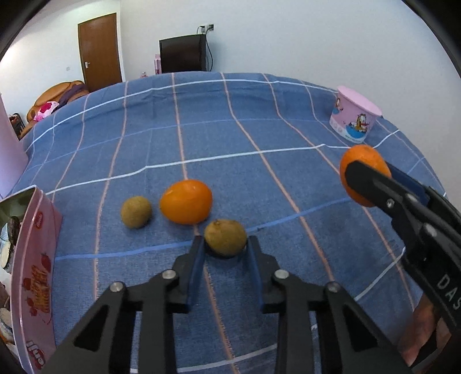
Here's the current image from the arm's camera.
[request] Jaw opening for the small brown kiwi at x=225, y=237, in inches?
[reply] 1.1 in.
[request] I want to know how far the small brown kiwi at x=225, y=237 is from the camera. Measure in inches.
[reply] 4.3 in.
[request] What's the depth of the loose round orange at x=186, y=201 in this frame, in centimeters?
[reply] 12.1 cm.
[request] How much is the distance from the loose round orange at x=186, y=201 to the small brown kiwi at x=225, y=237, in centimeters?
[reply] 3.7 cm.
